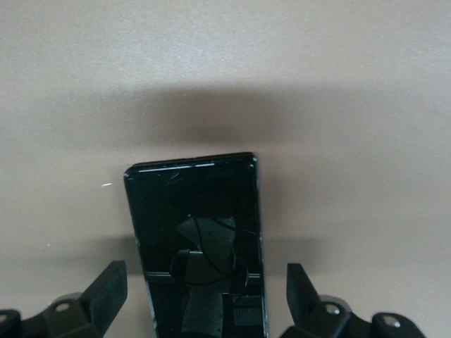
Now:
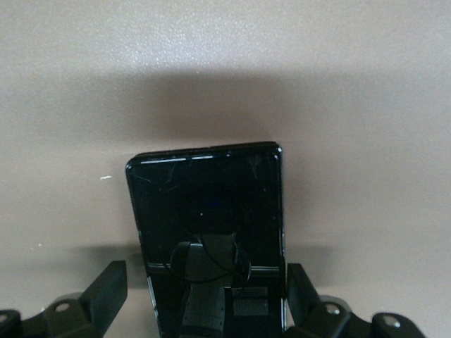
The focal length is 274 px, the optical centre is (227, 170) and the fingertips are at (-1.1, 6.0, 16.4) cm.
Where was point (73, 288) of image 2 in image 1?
[78, 282]
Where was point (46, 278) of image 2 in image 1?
[54, 274]
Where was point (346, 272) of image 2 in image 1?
[333, 261]
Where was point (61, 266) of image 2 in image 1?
[68, 262]
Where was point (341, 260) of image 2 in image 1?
[328, 250]
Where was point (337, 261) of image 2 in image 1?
[324, 251]
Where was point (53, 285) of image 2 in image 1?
[59, 280]
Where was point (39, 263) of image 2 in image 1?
[48, 260]
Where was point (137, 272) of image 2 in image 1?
[136, 269]
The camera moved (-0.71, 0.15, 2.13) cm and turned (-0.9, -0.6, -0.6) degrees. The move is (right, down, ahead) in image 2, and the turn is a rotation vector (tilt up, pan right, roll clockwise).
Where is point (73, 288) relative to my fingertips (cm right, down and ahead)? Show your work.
In image 1: (78, 282)
Lens distortion: small
Corrected for the turn = (78, 282) rotated by (0.9, 0.6, 0.6) degrees = (81, 275)
Disparity in y = 275 − 288 = -13 px
Pixels from centre = 275 − 170 = 105 px
Depth = (focal length × move down − pixels from centre × move ahead) / disparity = (274 × 0.15 − 105 × 2.13) / (-13) = (41.1 − 223.65) / (-13) = -182.55 / (-13) = 14.0 cm
Right of the camera = (x − centre x) × depth / focal length = (73 − 227) × 14.0 / 274 = -7.9 cm
Down from the camera = (y − centre y) × depth / focal length = (288 − 170) × 14.0 / 274 = 6.0 cm
From the fingertips = (right, down, depth) − fingertips = (-7.9, 6.0, 14.0) − (-1.1, 6.0, 16.4) = (-6.8, 0.0, -2.4) cm
If I closed now, would that point be between the fingertips? no
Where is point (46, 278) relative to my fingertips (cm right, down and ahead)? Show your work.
In image 1: (54, 274)
Lens distortion: small
Corrected for the turn = (54, 274) rotated by (0.9, 0.6, 0.6) degrees = (58, 267)
Disparity in x = 58 − 46 = 12 px
Pixels from centre = 58 − 227 = -169 px
Depth = (focal length × move right − pixels from centre × move ahead) / disparity = (274 × (-0.71) − (-169) × 2.13) / 12 = (-194.54 − (-359.97)) / 12 = 165.43 / 12 = 13.8 cm
Right of the camera = (x − centre x) × depth / focal length = (46 − 227) × 13.8 / 274 = -9.1 cm
Down from the camera = (y − centre y) × depth / focal length = (278 − 170) × 13.8 / 274 = 5.4 cm
From the fingertips = (right, down, depth) − fingertips = (-9.1, 5.4, 13.8) − (-1.1, 6.0, 16.4) = (-8.0, -0.6, -2.6) cm
If I closed now, would that point be between the fingertips? no
